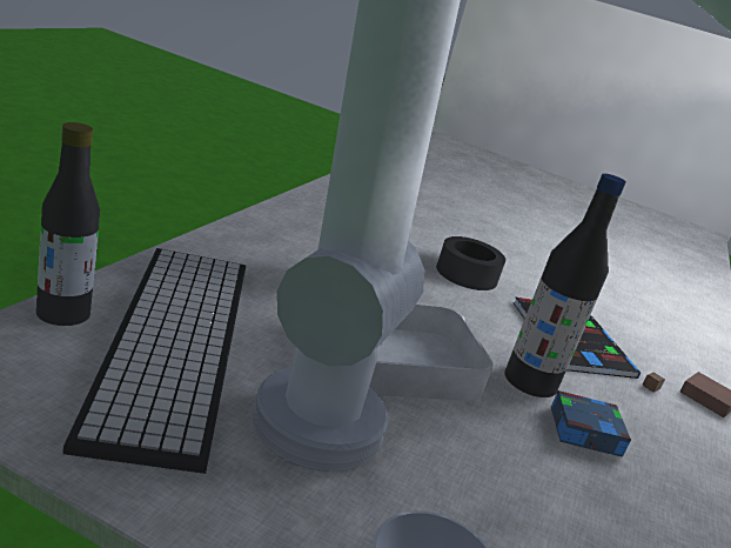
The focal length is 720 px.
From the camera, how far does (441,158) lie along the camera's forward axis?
194.1 cm

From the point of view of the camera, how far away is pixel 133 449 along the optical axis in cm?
67.8

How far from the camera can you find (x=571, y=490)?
802 mm

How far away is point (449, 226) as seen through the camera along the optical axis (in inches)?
58.15

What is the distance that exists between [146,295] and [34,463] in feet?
1.00

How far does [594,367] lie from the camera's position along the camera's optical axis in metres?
1.05

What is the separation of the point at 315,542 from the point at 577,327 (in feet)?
1.48

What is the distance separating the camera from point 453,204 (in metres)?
1.61

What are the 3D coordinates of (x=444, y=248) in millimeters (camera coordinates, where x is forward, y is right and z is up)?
(1240, 136, 43)

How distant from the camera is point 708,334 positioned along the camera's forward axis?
51.21 inches

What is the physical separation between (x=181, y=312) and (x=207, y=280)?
99 mm

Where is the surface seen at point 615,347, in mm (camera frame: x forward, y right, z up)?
(1131, 392, -115)

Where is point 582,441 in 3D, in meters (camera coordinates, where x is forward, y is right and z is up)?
(0.879, 0.265, -0.204)

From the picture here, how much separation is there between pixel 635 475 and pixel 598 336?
329mm

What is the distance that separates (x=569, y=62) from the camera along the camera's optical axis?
6.520 ft

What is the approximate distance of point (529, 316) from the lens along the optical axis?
3.112 feet

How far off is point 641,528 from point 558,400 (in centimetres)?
19.3
